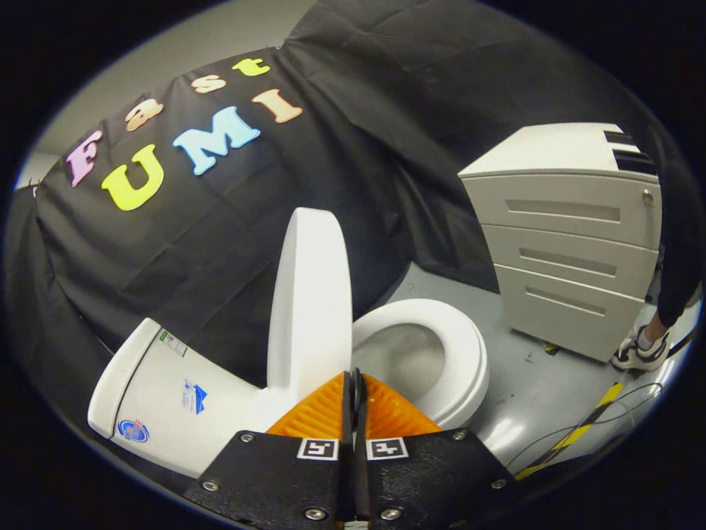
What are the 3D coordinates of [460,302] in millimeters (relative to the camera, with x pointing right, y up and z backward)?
(407, -159, -843)

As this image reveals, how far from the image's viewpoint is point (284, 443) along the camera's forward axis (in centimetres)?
5.9

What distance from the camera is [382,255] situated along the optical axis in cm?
125.1

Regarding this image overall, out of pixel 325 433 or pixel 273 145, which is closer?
pixel 325 433

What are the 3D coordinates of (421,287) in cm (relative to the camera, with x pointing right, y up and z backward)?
(30.8, -11.4, -104.7)

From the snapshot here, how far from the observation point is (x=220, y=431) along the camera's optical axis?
24.5cm

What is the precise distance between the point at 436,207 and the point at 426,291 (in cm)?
43.6

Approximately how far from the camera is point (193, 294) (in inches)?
33.08

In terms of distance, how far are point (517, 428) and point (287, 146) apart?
57.53 inches

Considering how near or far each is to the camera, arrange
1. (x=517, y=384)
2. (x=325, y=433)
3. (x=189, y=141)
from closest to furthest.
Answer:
(x=325, y=433)
(x=517, y=384)
(x=189, y=141)

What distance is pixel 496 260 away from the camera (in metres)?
0.491

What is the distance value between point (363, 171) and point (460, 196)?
47.6 centimetres

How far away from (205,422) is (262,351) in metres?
0.797

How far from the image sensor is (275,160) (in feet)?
3.174

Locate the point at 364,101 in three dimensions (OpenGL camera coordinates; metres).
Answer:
(0.046, 0.852, -0.853)

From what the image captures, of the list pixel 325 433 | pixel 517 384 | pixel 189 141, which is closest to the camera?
pixel 325 433

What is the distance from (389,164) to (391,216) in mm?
311

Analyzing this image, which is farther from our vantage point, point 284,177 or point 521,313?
point 284,177

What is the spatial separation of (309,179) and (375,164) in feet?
1.070

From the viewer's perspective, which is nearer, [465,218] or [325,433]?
[325,433]

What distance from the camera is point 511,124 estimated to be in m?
0.541

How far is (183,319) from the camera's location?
0.816 meters

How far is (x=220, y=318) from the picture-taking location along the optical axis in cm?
90.1
